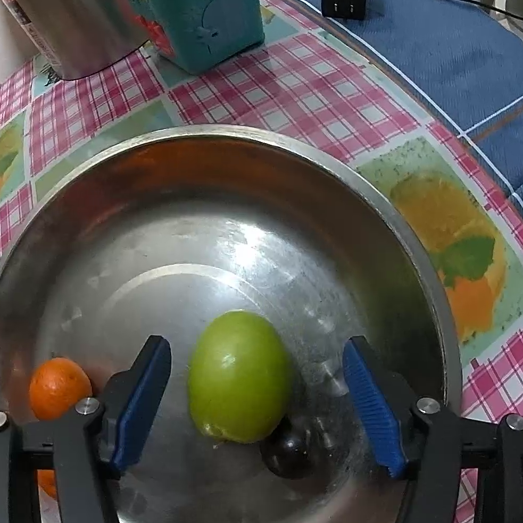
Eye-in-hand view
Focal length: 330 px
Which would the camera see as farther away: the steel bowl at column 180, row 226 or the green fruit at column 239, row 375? steel bowl
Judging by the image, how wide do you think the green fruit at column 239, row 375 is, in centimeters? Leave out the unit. 3.8
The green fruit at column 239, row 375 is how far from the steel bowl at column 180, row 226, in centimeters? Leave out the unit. 9.0
